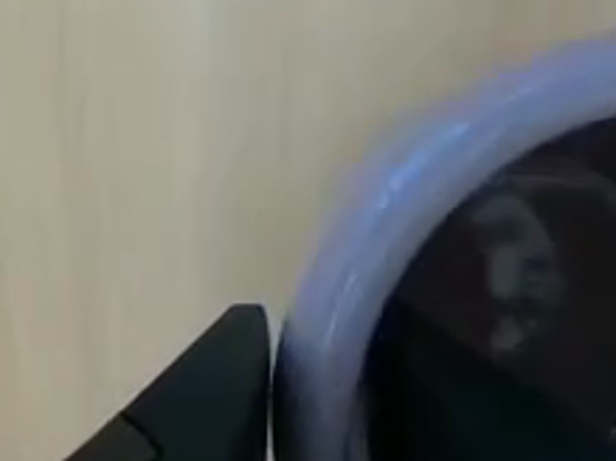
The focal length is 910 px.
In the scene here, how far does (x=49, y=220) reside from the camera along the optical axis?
0.216 metres

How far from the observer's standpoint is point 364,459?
0.327ft

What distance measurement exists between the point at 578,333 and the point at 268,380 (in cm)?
8.2

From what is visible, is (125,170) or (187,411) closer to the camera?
(187,411)

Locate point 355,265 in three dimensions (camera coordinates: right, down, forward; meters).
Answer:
(0.005, 0.003, 0.092)

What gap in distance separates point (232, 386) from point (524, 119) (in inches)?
1.57

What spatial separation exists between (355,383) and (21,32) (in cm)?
15.5

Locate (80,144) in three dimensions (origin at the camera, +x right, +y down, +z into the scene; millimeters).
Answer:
(-55, -21, 214)

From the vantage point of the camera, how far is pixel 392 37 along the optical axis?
0.201 metres

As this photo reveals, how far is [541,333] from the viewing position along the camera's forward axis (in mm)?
156

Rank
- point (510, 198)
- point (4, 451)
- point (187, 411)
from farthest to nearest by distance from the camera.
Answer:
point (4, 451) > point (510, 198) > point (187, 411)

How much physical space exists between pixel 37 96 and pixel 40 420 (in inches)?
3.10

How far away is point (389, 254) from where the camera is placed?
92 millimetres

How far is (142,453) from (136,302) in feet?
0.495

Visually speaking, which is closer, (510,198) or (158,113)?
(510,198)

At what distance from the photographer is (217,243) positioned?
8.29 inches

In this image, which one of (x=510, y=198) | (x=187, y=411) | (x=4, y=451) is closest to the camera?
(x=187, y=411)

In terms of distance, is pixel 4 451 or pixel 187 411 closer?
pixel 187 411

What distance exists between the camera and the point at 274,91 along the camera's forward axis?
0.206m

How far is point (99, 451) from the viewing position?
0.218 feet

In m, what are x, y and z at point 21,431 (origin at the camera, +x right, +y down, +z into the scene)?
(-0.071, 0.049, 0.221)

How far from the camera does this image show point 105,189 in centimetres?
21.3

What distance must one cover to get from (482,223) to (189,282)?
3.28 inches
